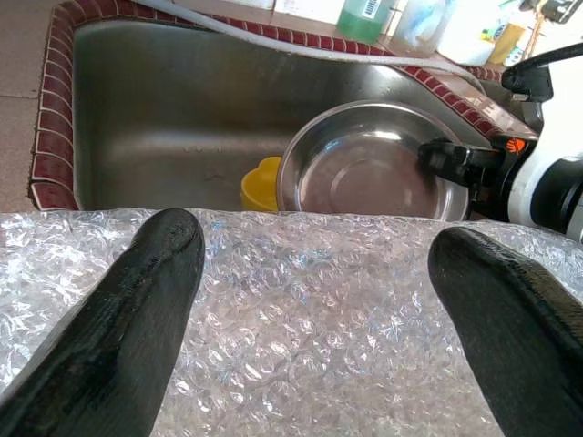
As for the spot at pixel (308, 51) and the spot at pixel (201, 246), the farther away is the spot at pixel (308, 51).
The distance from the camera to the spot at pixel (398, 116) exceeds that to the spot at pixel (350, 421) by 22.7 cm.
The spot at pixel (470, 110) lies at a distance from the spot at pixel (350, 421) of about 43.3 cm.
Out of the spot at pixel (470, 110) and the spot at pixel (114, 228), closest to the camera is the spot at pixel (114, 228).
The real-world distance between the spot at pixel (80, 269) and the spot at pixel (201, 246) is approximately 3.8 cm.
